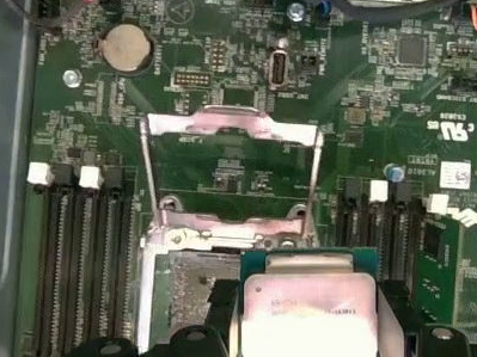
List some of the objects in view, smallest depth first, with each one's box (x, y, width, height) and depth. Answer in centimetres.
1. black memory slot: [335, 178, 27, 68], 19.4 cm
2. metal CPU socket bracket: [137, 105, 187, 245], 19.6 cm
3. black memory slot: [59, 192, 26, 163], 19.9 cm
4. black memory slot: [356, 195, 23, 52], 19.9 cm
5. black memory slot: [84, 193, 26, 147], 19.9 cm
6. black memory slot: [381, 201, 29, 80], 19.9 cm
7. black memory slot: [110, 197, 23, 140], 20.0 cm
8. black memory slot: [104, 191, 19, 146], 20.0 cm

